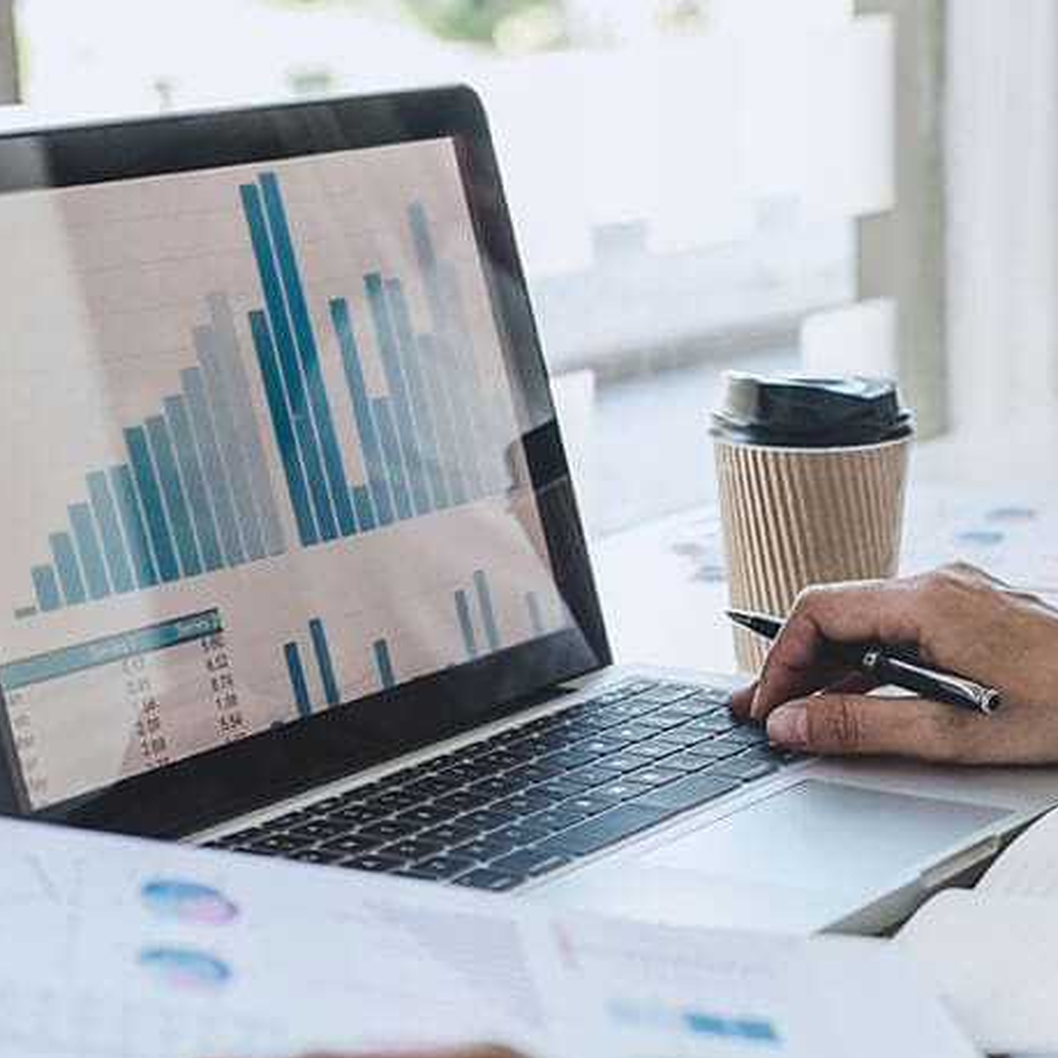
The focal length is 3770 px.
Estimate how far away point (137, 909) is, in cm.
110.2
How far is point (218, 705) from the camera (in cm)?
138.6
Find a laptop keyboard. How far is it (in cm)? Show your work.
Pixel: (530, 793)
Opposite edges: (211, 844), (761, 733)
Apparent size = √((761 − 211)² + (844 − 733)²) = 561 px
Real size ≈ 20.7 cm
Depth = focal length × real size ÷ apparent size = 3770 × 20.7 ÷ 561 = 139.1 cm
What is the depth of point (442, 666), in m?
1.479
